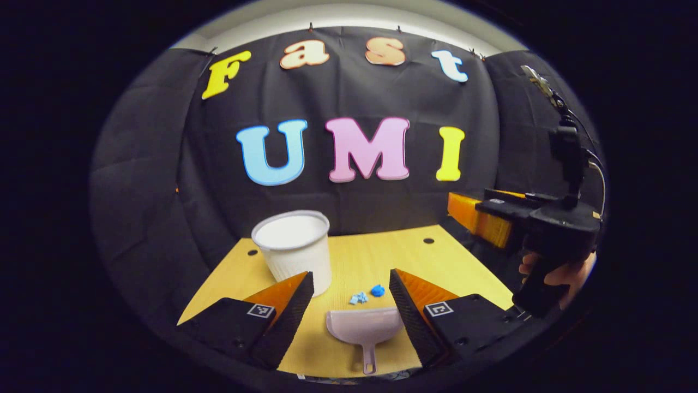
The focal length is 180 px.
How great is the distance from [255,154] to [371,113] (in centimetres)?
45.7

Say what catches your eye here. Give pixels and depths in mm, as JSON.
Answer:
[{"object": "scraps", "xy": [379, 291], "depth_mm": 396}]

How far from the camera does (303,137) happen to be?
22.19 inches

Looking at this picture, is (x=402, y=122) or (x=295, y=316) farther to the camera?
(x=402, y=122)

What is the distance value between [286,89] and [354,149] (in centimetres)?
36.8

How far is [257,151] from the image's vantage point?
0.57 meters

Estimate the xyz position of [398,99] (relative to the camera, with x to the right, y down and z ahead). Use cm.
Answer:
(18.6, -41.8, 52.5)

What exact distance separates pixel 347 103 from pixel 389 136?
20.1cm

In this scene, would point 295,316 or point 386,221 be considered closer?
point 295,316

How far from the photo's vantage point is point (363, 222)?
0.73m

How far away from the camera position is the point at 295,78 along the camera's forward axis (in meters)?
0.47

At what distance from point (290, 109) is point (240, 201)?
18.48 inches

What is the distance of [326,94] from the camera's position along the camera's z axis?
507 mm

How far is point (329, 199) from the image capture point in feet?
2.19

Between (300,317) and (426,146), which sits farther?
(426,146)

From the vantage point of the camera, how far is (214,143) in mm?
532

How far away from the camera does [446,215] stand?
0.75 metres

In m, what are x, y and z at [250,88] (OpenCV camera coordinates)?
(-0.380, -0.486, 0.464)
